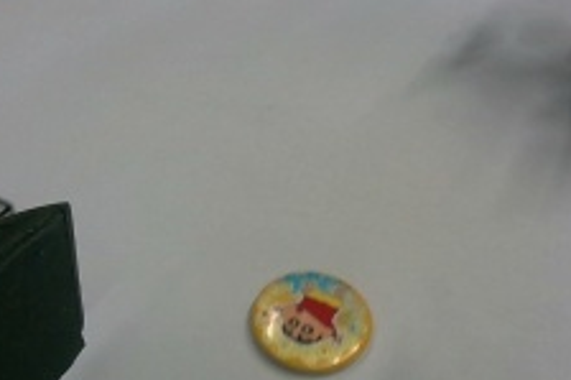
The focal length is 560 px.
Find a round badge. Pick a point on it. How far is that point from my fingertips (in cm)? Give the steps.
Where the fingertips would meet: at (345, 241), depth: about 11.4 cm
Round badge: at (312, 322), depth: about 20.1 cm
Forward = object depth - fingertip depth = 20.1 - 11.4 = 8.7 cm
Right of the fingertips: about -0.5 cm
Down from the fingertips: about 3.5 cm
Distance = sqrt(forward^2 + right^2 + down^2) = sqrt(8.7^2 + (-0.5)^2 + 3.5^2) = 9.4 cm
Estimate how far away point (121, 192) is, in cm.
25.3
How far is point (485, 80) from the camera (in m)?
0.340
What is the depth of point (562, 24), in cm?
40.1
